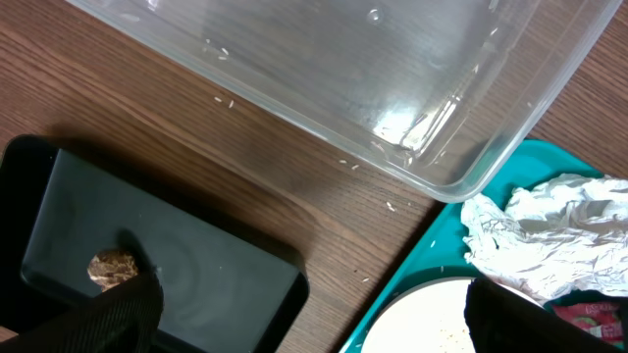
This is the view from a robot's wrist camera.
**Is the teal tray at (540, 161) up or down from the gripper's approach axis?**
Down.

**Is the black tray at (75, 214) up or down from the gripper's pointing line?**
Down.

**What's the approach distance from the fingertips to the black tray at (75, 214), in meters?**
0.184 meters.

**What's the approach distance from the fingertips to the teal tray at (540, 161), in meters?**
0.173 meters.

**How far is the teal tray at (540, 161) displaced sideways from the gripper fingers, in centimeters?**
Right: 18.9 centimeters.

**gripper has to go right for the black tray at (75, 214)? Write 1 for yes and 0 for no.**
0

